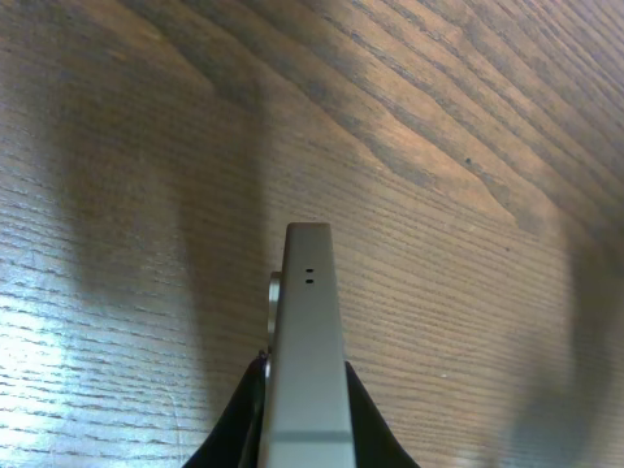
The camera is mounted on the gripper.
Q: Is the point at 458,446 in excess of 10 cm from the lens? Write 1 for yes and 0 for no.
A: 1
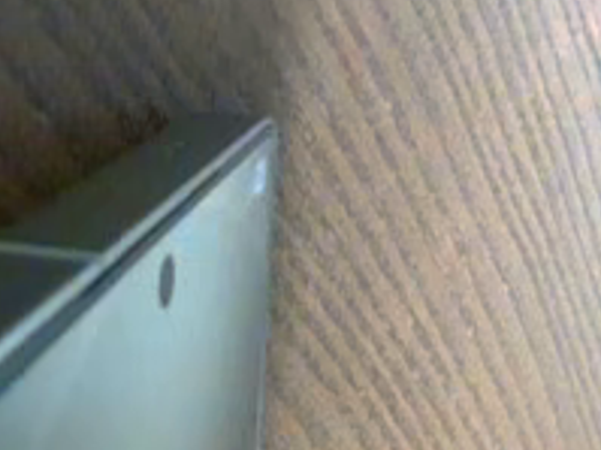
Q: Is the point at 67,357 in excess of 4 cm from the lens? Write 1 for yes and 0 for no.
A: 1
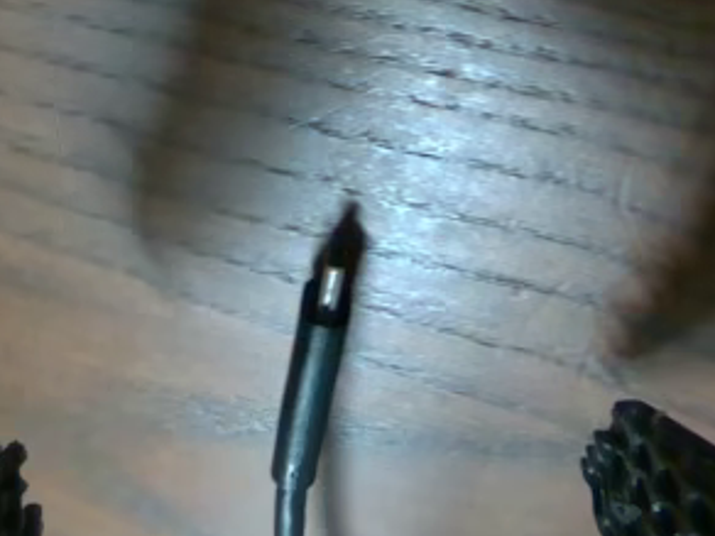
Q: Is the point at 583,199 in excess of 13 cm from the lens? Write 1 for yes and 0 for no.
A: 0
